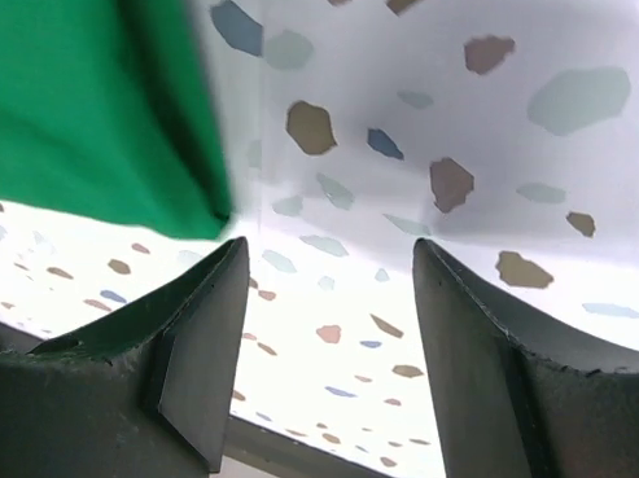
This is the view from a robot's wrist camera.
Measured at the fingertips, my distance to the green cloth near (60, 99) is 0.09m.
